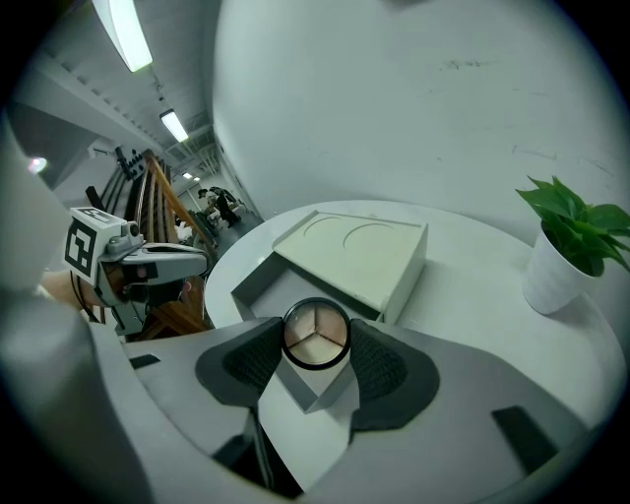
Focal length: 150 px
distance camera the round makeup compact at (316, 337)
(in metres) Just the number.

0.091

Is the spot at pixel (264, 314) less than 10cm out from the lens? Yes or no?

no

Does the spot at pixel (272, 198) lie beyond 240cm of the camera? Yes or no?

no

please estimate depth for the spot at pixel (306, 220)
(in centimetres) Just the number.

32.9

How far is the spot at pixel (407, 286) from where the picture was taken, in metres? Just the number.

0.166

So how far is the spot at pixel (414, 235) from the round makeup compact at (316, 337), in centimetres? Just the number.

17.3

